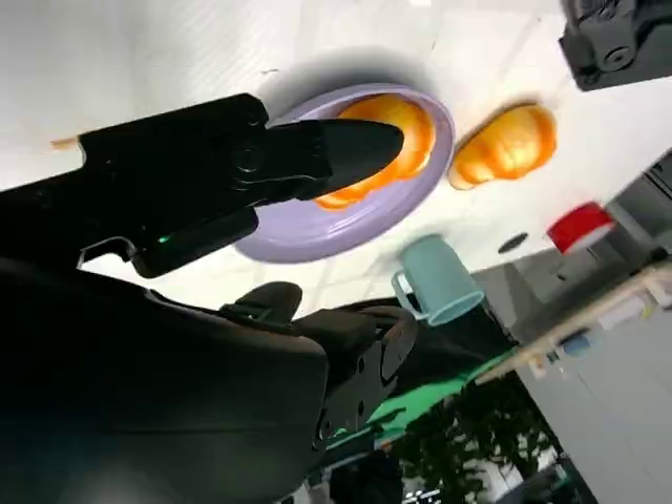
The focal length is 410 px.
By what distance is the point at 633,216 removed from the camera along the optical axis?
1.604 m

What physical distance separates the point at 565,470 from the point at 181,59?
498.4 centimetres

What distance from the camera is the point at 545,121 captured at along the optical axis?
360mm

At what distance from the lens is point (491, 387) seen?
11.983 feet

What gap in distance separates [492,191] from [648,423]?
1.794 m

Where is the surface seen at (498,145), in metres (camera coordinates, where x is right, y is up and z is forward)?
(0.142, 0.098, 0.360)

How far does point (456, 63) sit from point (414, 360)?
79.0 centimetres

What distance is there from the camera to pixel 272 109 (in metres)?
0.259

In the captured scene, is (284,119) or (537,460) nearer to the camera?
(284,119)

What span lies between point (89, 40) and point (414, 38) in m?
0.183

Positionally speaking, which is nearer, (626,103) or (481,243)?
(626,103)

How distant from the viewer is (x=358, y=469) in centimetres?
264.1

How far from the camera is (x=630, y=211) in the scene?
160.8cm

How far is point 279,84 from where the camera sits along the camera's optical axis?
0.806 feet

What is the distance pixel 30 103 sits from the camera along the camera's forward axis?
0.195m

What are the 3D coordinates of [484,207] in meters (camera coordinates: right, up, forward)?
(0.188, 0.062, 0.522)

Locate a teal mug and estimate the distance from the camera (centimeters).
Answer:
[441, 281], 49.2 centimeters

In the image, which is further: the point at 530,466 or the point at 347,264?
the point at 530,466

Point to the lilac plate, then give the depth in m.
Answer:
[315,226], 0.377 m
